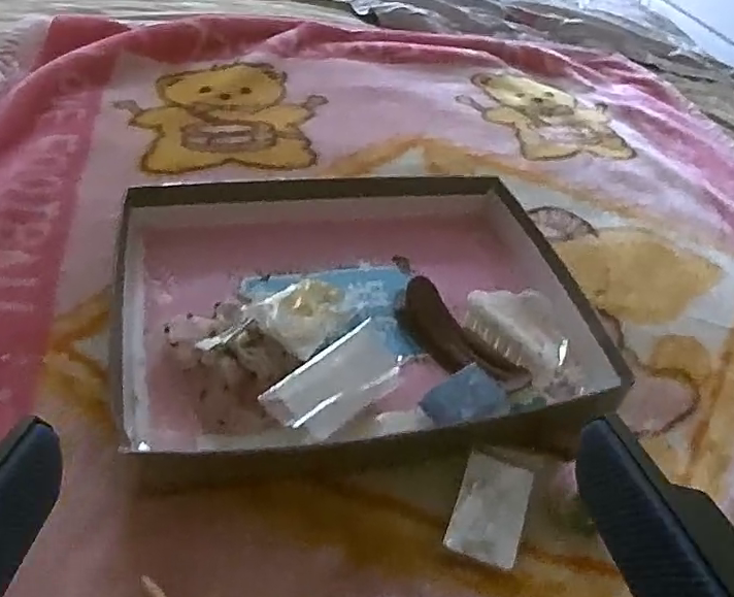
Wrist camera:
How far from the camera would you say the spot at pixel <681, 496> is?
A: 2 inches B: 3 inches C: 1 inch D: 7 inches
B
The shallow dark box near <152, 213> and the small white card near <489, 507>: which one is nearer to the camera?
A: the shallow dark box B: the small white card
B
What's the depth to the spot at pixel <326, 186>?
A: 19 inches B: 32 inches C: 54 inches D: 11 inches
A
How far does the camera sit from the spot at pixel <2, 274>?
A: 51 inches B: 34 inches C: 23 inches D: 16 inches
D
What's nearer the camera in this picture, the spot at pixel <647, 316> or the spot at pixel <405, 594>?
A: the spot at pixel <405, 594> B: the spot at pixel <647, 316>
A
